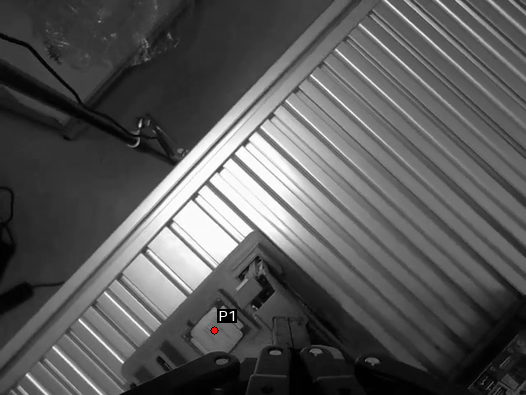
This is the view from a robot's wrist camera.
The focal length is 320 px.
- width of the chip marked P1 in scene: 4.9 cm
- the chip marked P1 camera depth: 31.9 cm
